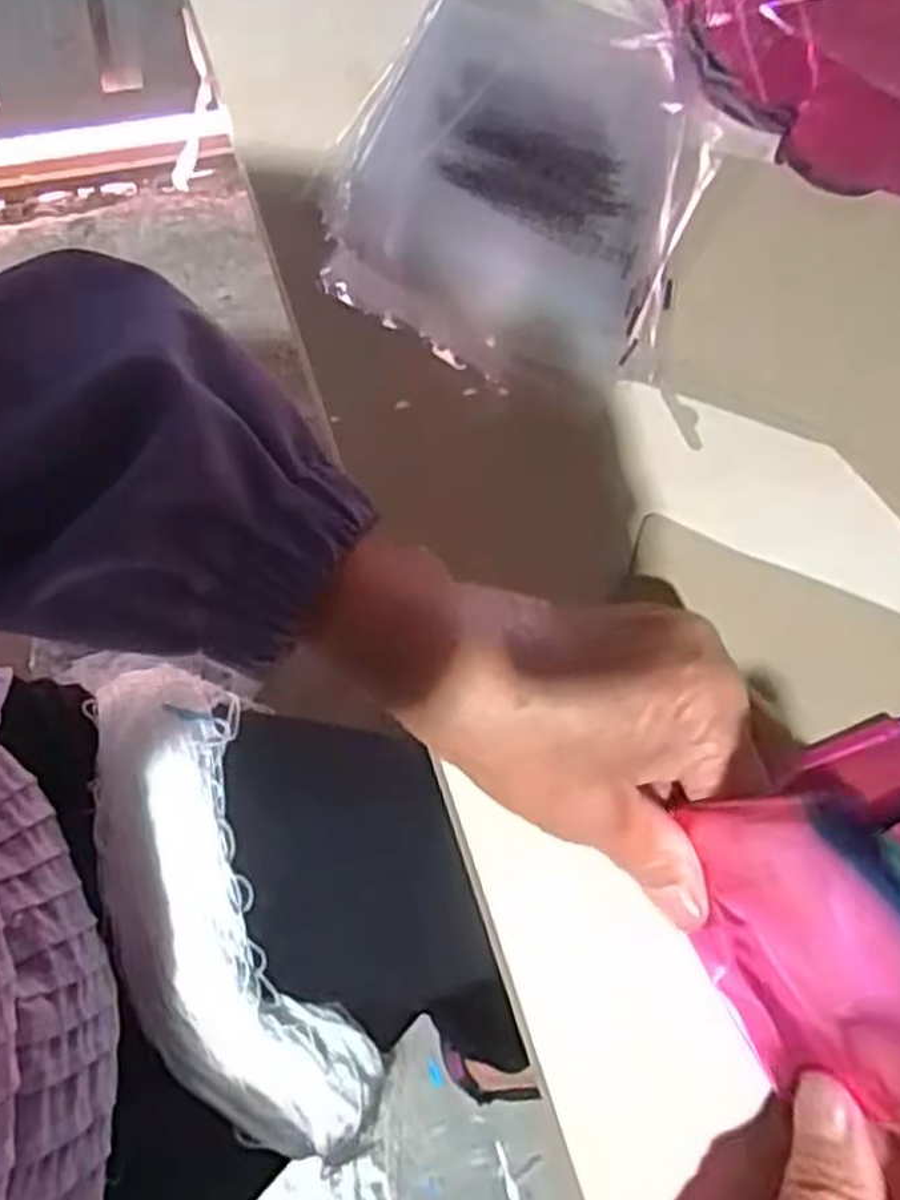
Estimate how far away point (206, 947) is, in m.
0.428
